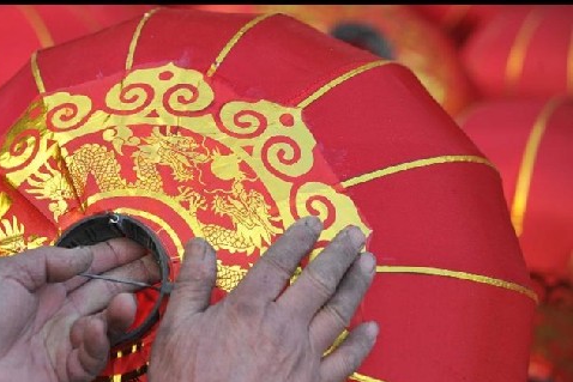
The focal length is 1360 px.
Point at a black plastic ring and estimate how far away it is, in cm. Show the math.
Position in the image: (132, 232)
Endpoints: (96, 214), (160, 315)
Span in pixels = sqrt((160 - 96)^2 + (315 - 214)^2) = 120 px
Real span ≈ 8.2 cm
Depth = focal length * real span / span in pixels = 1360 * 8.2 / 120 = 92.9 cm
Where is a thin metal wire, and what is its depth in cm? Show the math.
Position in the image: (120, 280)
Endpoints: (79, 274), (160, 287)
Span in pixels = sqrt((160 - 79)^2 + (287 - 274)^2) = 82 px
Real span ≈ 5.5 cm
Depth = focal length * real span / span in pixels = 1360 * 5.5 / 82 = 91.2 cm
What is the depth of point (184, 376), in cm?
82.9
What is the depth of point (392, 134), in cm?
100.8
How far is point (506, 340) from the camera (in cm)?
98.9
